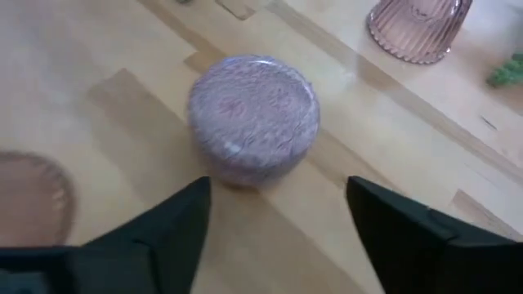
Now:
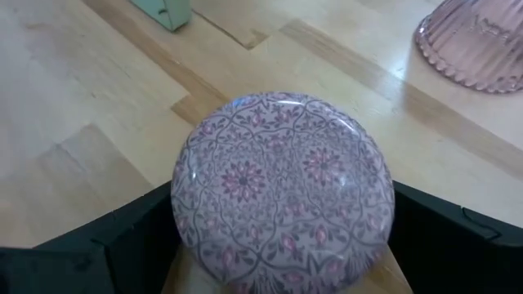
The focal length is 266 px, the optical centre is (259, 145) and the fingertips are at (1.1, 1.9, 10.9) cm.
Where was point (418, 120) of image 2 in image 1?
[364, 81]
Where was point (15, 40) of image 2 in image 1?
out of view
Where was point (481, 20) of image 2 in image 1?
[414, 9]
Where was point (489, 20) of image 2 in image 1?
[419, 9]
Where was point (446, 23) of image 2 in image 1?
[387, 9]
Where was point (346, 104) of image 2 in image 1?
[312, 66]
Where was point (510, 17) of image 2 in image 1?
[432, 6]
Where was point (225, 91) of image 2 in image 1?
[224, 51]
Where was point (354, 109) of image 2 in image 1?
[317, 69]
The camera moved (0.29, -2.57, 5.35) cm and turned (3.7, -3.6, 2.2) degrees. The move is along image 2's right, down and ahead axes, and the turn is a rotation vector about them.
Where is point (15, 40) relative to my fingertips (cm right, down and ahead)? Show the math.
Same point in image 1: out of view, so can't triangulate
Estimated depth ≈ 15.6 cm
Right of the camera ≈ -14.5 cm
Down from the camera ≈ -6.3 cm
Offset = (right, down, depth) - fingertips = (-14.5, -6.3, 15.6) - (1.1, 1.9, 10.9) = (-15.6, -8.2, 4.7) cm
Between the fingers? no
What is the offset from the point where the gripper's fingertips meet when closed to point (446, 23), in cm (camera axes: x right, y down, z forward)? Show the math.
Same point in image 1: (387, 9)
Lens distortion: small
Without the rotation = (387, 9) rotated by (-3.7, 3.6, -2.2) degrees = (399, 21)
Disparity in x = 399 - 446 = -47 px
Pixels from centre = 399 - 259 = 140 px
Depth = (focal length × move right - pixels from centre × move ahead) / disparity = (266 × 0.29 - 140 × 5.35) / (-47) = (77.14 - 749) / (-47) = -671.86 / (-47) = 14.3 cm
Right of the camera ≈ 10.2 cm
Down from the camera ≈ -6.7 cm
Offset = (right, down, depth) - fingertips = (10.2, -6.7, 14.3) - (1.1, 1.9, 10.9) = (9.1, -8.6, 3.4) cm
Between the fingers? no
